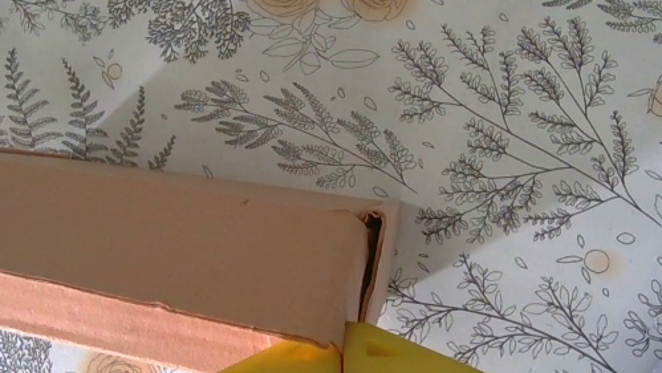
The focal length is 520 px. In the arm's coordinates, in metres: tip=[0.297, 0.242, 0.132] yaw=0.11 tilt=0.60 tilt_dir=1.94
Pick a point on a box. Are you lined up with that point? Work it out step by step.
Box: pixel (190, 272)
Going straight down, the gripper lands at: (388, 284)
Error right in the image ~ -0.032 m
Error up in the image ~ 0.014 m
Image right, in the arm's axes = (cos(yaw), sin(yaw)) = (cos(0.11), sin(0.11)) = (0.994, 0.110)
Image up, in the arm's axes = (-sin(yaw), cos(yaw)) = (-0.110, 0.994)
Move = error right * image right + error up * image up = -0.032 * (0.994, 0.110) + 0.014 * (-0.110, 0.994) = (-0.033, 0.010) m
New position = tip + move = (0.297, 0.242) + (-0.033, 0.010) = (0.264, 0.252) m
Distance to move = sqrt((-0.033)**2 + 0.010**2) = 0.034 m
Lined up (within 0.02 m)? 0.034 >= 0.02, so no
